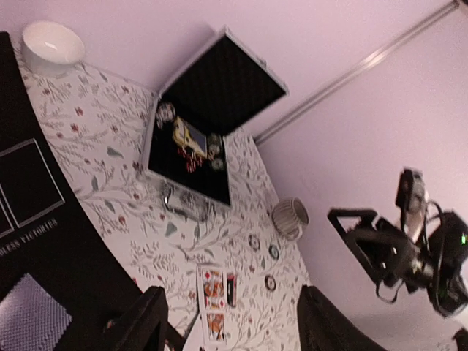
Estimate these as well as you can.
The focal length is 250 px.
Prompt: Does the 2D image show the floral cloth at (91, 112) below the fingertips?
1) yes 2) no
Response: 2)

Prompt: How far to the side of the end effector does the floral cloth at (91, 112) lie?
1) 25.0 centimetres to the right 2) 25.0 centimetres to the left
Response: 2)

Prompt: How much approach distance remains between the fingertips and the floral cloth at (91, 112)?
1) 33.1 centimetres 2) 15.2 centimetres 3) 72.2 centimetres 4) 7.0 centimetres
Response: 1)

